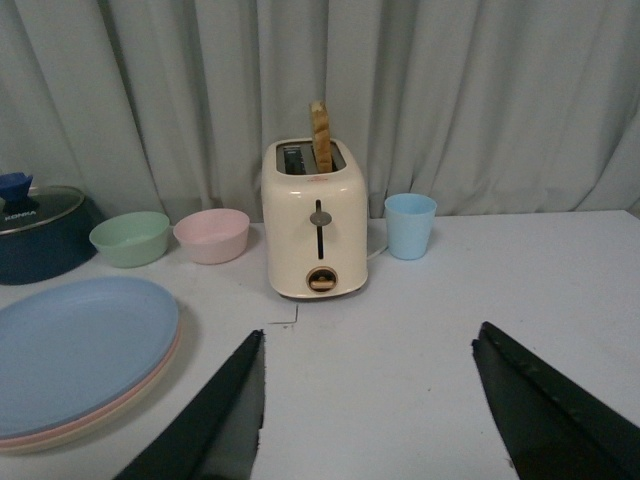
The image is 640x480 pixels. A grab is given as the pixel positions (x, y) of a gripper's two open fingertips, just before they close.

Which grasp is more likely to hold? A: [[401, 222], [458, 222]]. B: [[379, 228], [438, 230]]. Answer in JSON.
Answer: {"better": "B", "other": "slips"}

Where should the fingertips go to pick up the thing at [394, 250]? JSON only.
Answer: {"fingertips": [[380, 229], [438, 230]]}

